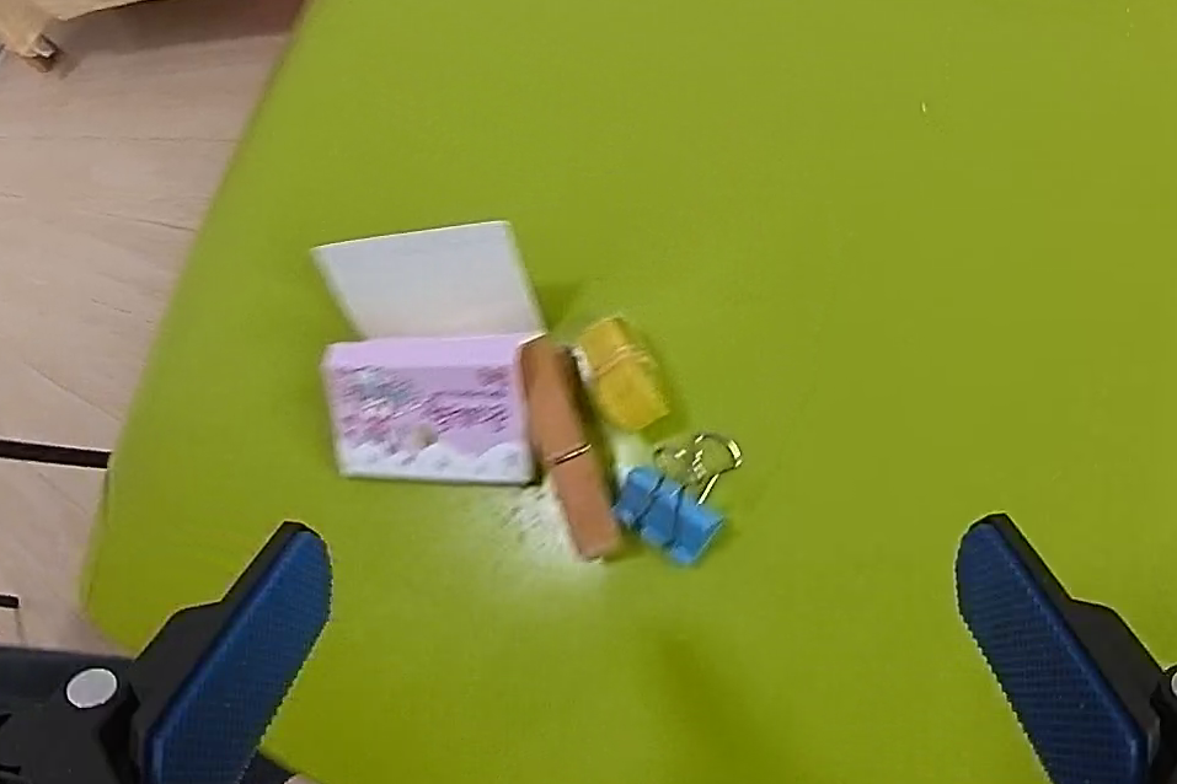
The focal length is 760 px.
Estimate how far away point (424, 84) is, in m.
0.272
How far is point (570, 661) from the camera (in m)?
0.184
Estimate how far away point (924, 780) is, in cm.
15.0
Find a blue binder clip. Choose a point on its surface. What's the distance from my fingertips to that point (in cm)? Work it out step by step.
Where the fingertips would meet: pixel (644, 526), depth ≈ 12.9 cm
Blue binder clip: pixel (662, 505), depth ≈ 18.3 cm
Ahead = object depth - fingertip depth = 18.3 - 12.9 = 5.4 cm
Right of the fingertips ≈ 0.5 cm
Down from the fingertips ≈ 1.0 cm
Straight-line distance = √(ahead² + right² + down²) = √(5.4² + 0.5² + 1.0²) = 5.5 cm
